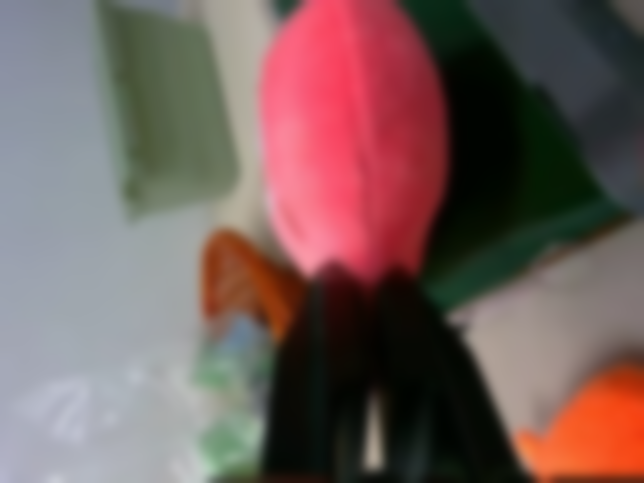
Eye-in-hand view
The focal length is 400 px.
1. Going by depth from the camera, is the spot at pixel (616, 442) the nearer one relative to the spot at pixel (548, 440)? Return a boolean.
true
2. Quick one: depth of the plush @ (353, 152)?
3.0 inches
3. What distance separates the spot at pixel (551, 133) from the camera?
3.7 inches
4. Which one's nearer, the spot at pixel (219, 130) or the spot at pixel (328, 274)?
the spot at pixel (328, 274)
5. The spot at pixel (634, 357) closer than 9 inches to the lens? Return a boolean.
true
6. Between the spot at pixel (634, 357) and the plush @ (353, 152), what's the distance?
5.5 inches
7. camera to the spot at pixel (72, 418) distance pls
12.5 inches
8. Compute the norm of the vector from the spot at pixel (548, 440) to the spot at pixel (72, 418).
13.4 inches
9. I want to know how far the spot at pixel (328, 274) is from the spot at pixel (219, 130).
19.5 inches
